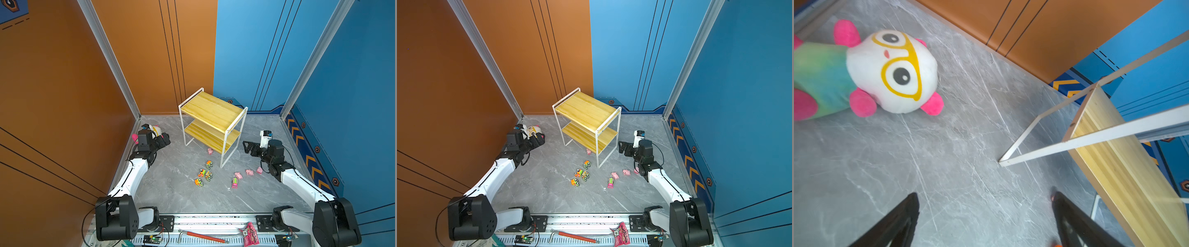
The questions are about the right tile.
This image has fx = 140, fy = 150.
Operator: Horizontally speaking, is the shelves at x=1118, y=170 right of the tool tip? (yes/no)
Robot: Yes
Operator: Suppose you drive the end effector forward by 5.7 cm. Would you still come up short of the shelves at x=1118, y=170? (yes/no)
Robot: Yes
